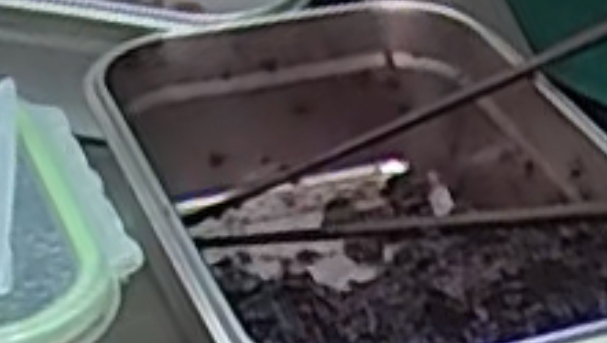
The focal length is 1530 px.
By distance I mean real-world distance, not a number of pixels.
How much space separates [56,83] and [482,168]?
0.759 ft

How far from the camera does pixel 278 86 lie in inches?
29.73

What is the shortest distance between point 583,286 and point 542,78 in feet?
0.365

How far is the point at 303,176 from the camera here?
29.51 inches

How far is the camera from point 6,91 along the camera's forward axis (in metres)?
0.664

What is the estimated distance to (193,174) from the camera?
76.7 centimetres

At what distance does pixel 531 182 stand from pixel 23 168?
22.1 centimetres

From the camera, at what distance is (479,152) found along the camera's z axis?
0.767 m

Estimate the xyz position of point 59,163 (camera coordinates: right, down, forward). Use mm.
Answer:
(-97, -3, 619)

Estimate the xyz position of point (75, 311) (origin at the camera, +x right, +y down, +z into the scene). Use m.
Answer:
(-0.079, 0.049, 0.535)

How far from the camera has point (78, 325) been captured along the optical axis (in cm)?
53.3

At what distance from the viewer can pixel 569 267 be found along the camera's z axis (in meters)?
0.614

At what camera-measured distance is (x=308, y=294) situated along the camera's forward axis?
593 millimetres

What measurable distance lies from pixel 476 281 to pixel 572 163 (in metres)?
0.088

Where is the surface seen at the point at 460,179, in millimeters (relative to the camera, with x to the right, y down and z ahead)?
(79, 4, 769)

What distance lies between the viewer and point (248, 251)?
71.0 centimetres
